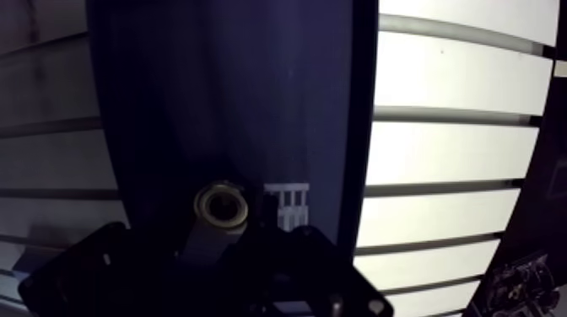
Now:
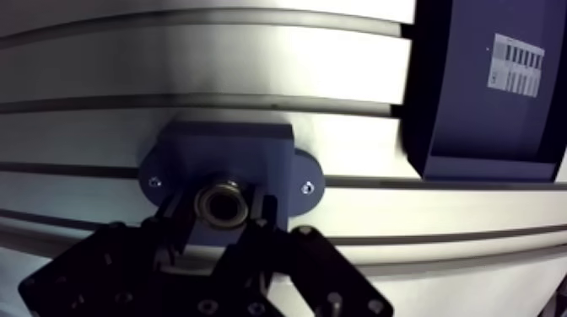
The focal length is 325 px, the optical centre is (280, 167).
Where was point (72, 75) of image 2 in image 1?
out of view
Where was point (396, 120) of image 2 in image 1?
hidden
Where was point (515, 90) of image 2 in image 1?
hidden
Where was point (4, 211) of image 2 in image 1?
out of view
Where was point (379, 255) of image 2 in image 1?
out of view
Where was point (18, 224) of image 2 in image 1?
out of view
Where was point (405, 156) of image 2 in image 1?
hidden
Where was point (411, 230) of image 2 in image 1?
out of view
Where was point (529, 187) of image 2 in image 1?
hidden
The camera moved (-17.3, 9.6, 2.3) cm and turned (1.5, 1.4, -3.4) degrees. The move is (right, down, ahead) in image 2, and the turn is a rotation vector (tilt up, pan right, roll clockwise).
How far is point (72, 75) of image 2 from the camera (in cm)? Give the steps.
In image 1: out of view, so can't triangulate
Depth ≈ 17.0 cm
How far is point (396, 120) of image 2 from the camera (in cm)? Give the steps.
In image 1: hidden, so can't triangulate
Depth ≈ 19.0 cm
